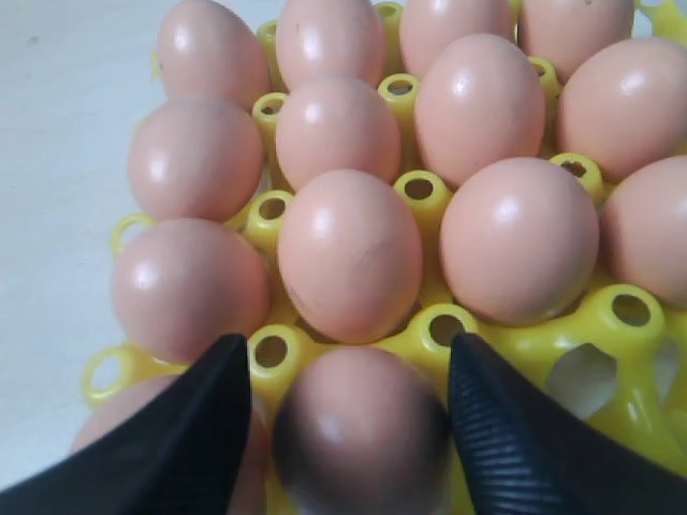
less depth (point (26,456) vs point (659,391)): Point (659,391)
less depth (point (179,106) vs point (640,191)): Point (640,191)
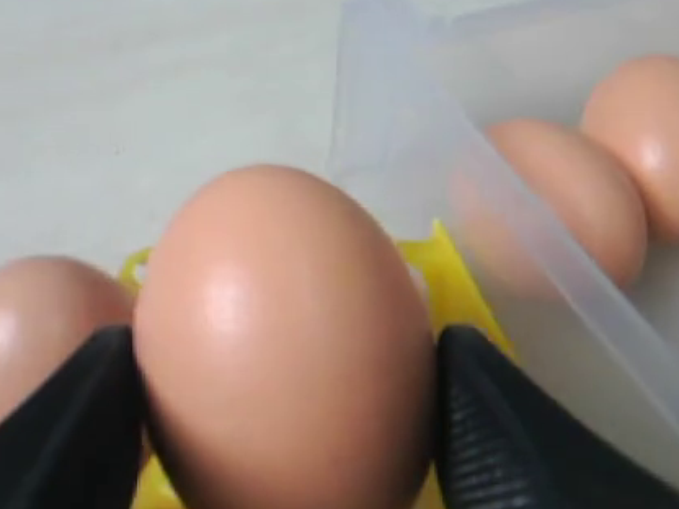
less depth (point (129,113) vs point (583,281)): Point (583,281)
less depth (point (616,62) vs point (454,48)): Point (454,48)
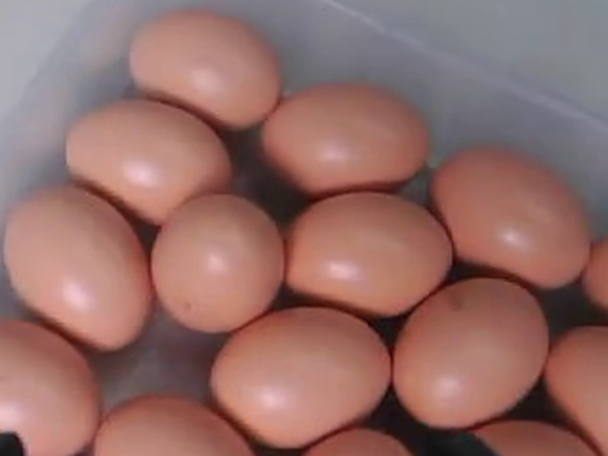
less depth (point (178,69) vs point (220,4)): Point (178,69)
